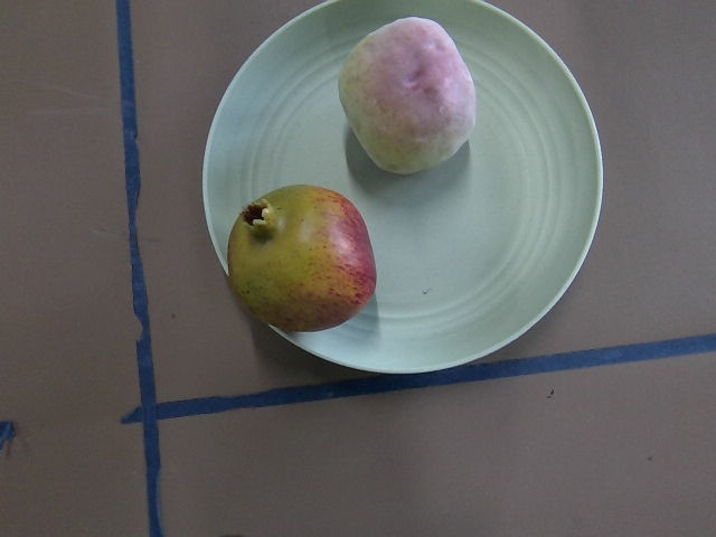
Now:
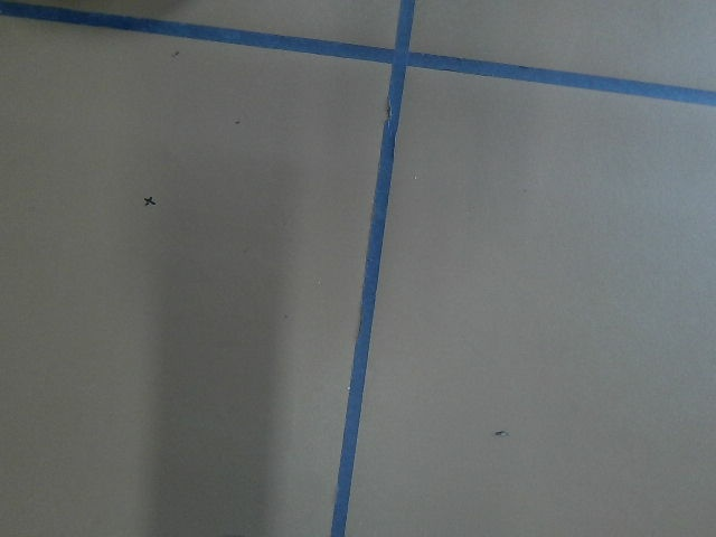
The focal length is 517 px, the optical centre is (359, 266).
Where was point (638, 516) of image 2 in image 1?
out of view
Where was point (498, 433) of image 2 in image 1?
out of view
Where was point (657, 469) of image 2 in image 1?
out of view
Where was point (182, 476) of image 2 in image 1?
out of view
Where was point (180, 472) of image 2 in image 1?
out of view
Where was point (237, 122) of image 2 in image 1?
[649, 457]
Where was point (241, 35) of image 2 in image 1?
[621, 352]
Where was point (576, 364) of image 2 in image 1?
out of view
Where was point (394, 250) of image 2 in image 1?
out of view
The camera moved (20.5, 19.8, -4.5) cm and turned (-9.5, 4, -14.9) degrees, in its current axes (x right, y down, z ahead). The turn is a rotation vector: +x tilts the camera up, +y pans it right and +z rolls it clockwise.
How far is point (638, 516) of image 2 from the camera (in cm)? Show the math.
In image 1: out of view, so can't triangulate
Depth ≈ 38.1 cm
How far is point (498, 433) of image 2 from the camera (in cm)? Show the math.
In image 1: out of view, so can't triangulate
Depth ≈ 37.7 cm
